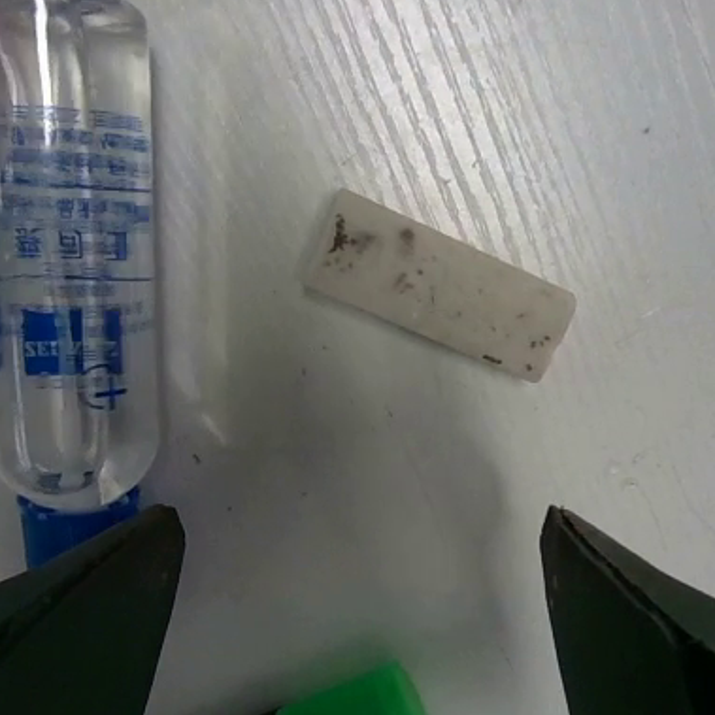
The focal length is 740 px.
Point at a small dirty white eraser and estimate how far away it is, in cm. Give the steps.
Pixel: (383, 263)
Edges: (323, 237), (561, 338)
Size in the image = √((561 − 323)² + (338 − 237)²) = 259 px
True size ≈ 5.4 cm
Distance = focal length × true size ÷ size in the image = 740 × 5.4 ÷ 259 = 15.4 cm
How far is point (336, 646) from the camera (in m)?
0.18
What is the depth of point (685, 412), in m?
0.17
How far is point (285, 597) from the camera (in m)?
0.18
